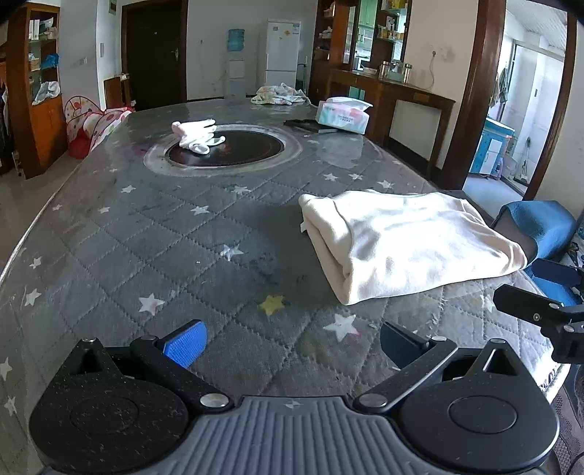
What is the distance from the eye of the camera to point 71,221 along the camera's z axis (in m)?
0.29

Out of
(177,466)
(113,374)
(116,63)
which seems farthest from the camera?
(116,63)

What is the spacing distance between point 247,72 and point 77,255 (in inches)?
169.50

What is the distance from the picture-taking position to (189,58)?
10.259 feet

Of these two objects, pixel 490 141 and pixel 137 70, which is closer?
pixel 490 141

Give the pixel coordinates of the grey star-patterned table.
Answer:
(164,238)

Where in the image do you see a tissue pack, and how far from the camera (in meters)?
(343, 113), 0.588 meters

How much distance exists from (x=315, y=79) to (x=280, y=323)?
14.816 feet

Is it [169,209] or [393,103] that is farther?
[393,103]

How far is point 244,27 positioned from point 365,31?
1.80 meters

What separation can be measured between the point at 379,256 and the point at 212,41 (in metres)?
4.48

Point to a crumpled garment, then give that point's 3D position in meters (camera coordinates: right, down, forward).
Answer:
[279, 94], at (-0.056, -0.604, 0.882)

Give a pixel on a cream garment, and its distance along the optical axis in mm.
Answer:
(408, 240), 260 mm

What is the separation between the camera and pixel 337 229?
259mm

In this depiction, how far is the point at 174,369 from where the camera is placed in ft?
0.24

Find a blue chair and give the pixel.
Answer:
(544, 227)

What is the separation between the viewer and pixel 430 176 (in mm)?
2127

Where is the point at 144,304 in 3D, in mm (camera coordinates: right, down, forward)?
(-129, 41, 208)

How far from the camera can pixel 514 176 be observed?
2.71 meters

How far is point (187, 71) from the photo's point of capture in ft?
10.67

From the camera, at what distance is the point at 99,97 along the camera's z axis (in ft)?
7.65

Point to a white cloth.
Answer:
(199, 135)

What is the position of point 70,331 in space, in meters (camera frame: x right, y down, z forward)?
(-0.198, 0.066, 0.173)
